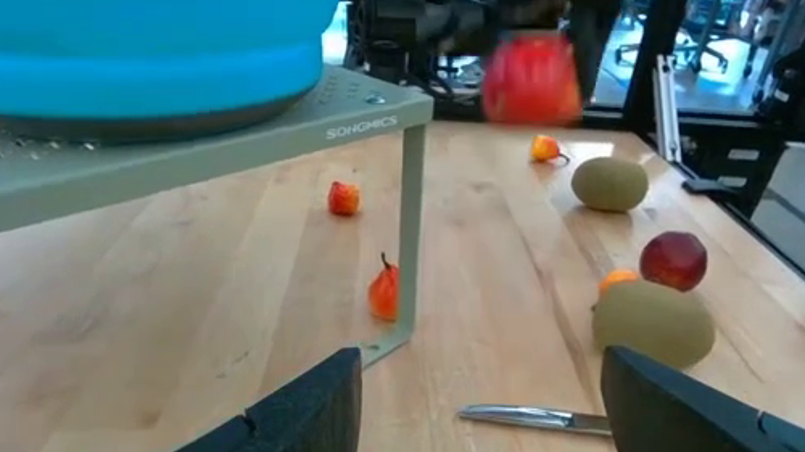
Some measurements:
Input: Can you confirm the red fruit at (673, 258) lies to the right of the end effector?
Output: yep
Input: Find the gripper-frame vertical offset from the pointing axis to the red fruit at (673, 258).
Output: 62 mm down
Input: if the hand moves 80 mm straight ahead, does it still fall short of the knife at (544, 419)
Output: yep
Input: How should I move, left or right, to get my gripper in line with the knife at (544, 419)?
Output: right
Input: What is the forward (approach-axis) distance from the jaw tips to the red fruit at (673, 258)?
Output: 262 mm
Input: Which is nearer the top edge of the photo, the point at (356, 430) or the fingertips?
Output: the fingertips
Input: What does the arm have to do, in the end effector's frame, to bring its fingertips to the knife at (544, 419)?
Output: 50 mm right, 115 mm down, 142 mm forward
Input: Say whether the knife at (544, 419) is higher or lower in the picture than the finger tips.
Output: lower
